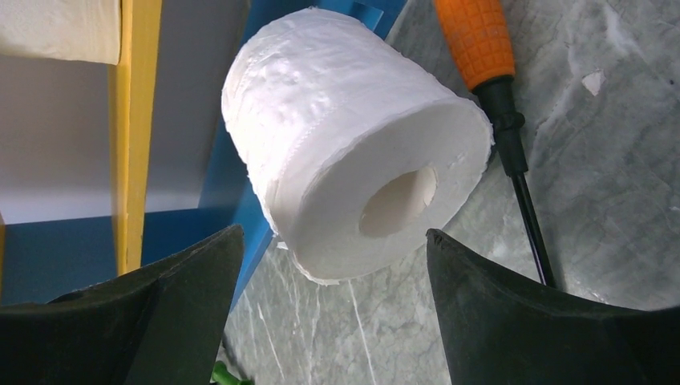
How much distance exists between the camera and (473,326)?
0.302 feet

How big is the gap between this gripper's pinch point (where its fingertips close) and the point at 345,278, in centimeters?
3.8

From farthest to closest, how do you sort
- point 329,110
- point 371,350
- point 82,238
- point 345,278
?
point 82,238
point 371,350
point 345,278
point 329,110

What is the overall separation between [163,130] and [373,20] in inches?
16.36

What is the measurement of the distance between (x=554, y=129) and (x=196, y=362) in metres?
0.161

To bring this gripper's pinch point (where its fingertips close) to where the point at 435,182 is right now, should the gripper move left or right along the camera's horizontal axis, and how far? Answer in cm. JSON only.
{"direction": "right", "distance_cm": 4.6}

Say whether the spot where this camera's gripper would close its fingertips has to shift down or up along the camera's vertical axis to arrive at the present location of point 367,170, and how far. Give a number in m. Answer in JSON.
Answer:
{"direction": "up", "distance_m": 0.026}

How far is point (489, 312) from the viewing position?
8.2cm

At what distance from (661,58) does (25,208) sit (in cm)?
68.6

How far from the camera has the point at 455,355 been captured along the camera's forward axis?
0.352ft

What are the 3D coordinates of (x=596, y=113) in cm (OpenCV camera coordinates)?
(9.8, -3.0, 13.5)

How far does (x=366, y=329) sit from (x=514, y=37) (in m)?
0.213

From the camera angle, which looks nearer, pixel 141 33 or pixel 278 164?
pixel 278 164

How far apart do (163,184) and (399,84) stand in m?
0.561

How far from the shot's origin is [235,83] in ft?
0.571

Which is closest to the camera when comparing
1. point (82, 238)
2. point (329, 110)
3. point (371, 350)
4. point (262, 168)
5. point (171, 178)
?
point (329, 110)

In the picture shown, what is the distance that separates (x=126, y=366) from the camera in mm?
72

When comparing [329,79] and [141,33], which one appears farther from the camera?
[141,33]

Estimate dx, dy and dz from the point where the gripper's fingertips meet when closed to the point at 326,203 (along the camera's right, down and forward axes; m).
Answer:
(-0.001, -0.014, -0.021)

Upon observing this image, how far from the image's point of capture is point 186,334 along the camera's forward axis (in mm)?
98

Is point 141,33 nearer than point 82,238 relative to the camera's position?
Yes

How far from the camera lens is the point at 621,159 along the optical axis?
0.424 feet

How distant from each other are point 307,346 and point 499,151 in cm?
27.6

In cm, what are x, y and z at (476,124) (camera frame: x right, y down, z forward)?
(5.3, -2.7, 14.0)

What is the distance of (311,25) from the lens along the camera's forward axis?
0.165 metres

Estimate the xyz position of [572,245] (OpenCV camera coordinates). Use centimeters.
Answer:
(9.5, 2.3, 14.4)

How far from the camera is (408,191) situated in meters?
0.166
